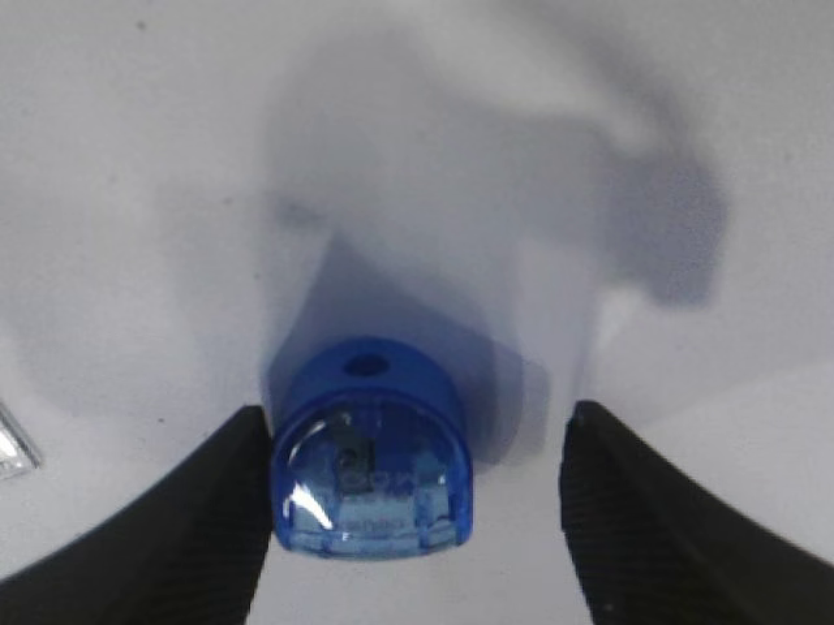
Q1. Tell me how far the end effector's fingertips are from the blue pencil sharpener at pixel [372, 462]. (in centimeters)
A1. 1.5 cm

